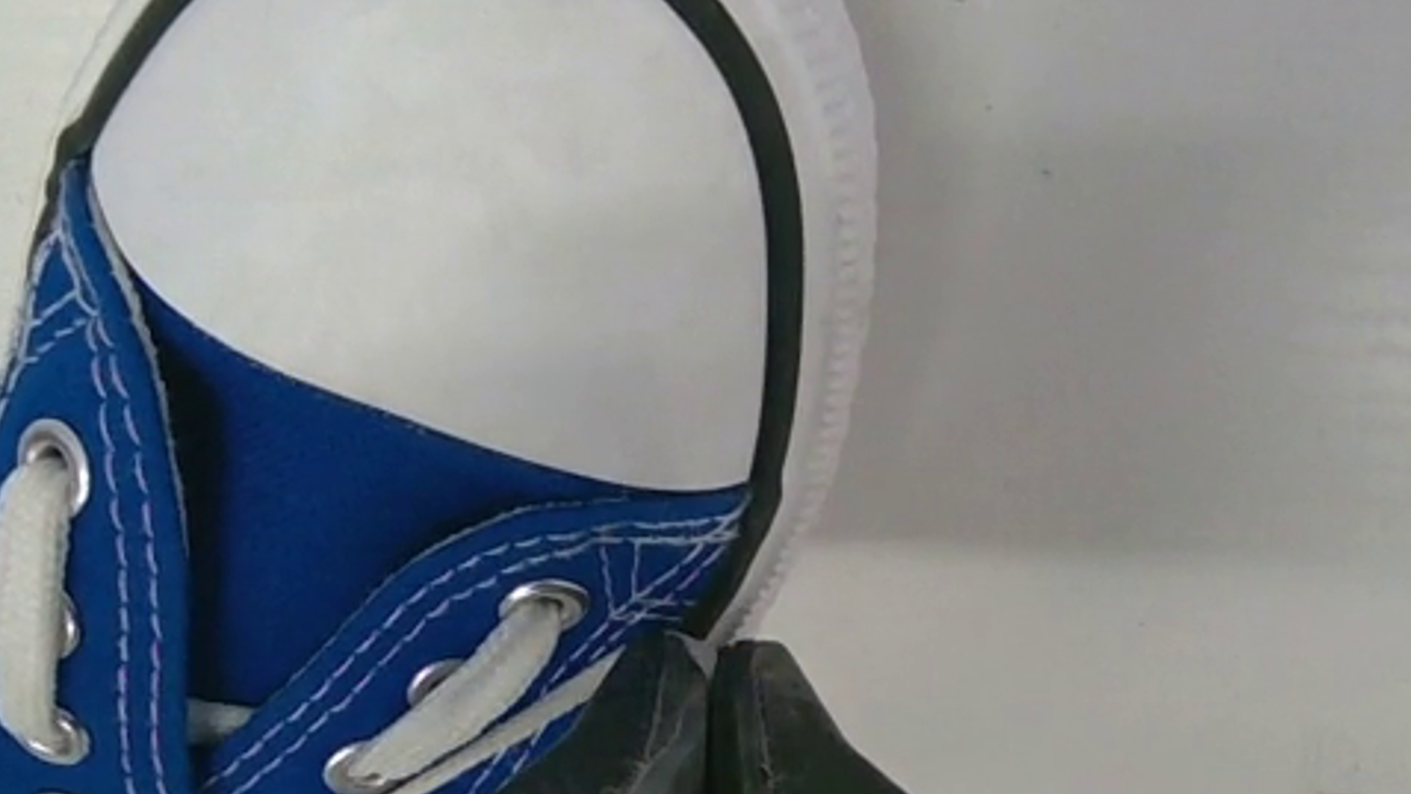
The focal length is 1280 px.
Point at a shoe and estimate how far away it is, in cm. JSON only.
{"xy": [417, 423], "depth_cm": 11.7}
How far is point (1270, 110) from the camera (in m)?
0.141
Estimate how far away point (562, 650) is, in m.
0.132
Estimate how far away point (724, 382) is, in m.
0.122
